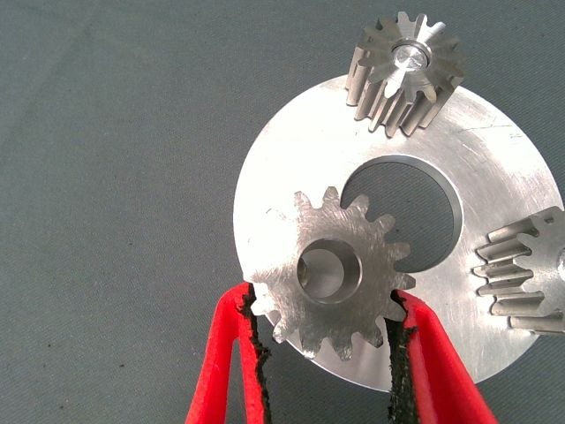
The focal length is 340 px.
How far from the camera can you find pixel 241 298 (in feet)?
0.267

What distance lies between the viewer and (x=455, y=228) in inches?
5.57

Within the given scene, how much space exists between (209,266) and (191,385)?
4.4 centimetres

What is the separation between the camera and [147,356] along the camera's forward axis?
12.7 centimetres

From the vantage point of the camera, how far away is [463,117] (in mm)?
149

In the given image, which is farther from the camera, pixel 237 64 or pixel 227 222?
pixel 237 64

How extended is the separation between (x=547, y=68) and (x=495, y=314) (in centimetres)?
12.6

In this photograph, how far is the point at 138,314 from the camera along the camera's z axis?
0.431ft

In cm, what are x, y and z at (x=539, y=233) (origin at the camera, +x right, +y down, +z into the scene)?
(8.2, 0.6, 11.0)

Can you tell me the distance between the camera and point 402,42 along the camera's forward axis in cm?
12.8

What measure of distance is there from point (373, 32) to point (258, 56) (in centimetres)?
5.9

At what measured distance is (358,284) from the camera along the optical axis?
0.082m

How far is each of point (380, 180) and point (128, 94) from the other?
0.396 feet

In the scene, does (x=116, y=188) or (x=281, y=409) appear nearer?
(x=281, y=409)

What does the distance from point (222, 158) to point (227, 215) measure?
26 millimetres

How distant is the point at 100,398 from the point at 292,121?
129mm

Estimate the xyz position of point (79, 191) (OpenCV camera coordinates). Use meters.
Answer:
(-0.088, -0.010, 0.144)

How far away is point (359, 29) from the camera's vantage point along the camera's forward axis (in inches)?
6.69

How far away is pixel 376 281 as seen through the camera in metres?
0.082

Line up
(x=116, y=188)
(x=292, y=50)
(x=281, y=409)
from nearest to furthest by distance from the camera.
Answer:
(x=281, y=409) → (x=116, y=188) → (x=292, y=50)

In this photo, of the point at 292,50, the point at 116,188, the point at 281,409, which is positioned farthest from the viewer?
the point at 292,50

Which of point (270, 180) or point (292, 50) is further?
point (292, 50)

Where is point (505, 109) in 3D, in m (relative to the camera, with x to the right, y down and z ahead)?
(0.102, -0.050, 0.159)
